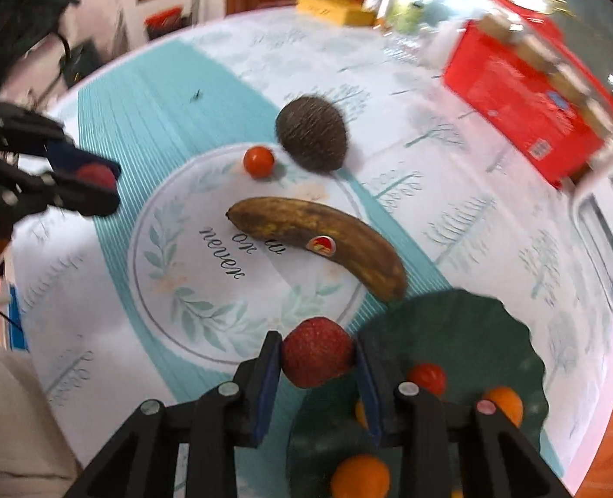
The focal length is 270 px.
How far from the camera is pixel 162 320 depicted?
0.171m

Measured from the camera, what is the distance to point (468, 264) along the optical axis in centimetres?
21.7

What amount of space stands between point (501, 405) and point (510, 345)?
5.9cm

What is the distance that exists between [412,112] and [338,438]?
370mm

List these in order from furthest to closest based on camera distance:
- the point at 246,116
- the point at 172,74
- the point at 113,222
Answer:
the point at 172,74 → the point at 246,116 → the point at 113,222

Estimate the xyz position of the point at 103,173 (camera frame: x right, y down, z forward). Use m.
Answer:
(-0.119, -0.047, 0.117)

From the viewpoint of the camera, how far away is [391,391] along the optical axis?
7.5 centimetres

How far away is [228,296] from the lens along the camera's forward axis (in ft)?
0.604

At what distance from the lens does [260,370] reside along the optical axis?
88 mm

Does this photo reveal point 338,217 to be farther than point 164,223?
No

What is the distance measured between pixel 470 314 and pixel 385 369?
0.436ft

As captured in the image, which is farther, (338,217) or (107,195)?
(338,217)

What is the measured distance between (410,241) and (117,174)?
0.767 ft

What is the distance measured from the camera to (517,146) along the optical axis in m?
0.320

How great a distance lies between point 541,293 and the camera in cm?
21.5

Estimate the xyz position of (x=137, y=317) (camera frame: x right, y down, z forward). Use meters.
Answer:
(-0.130, 0.049, 0.169)

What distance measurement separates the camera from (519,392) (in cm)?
15.4

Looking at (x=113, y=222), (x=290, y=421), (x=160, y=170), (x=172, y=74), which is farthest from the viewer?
(x=172, y=74)

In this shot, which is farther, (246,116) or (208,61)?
(208,61)

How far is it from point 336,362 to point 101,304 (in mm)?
195

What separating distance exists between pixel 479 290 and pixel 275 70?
1.216 ft

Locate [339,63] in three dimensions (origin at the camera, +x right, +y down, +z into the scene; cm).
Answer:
(4.7, -28.9, 33.7)

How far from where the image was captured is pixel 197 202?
0.697 feet
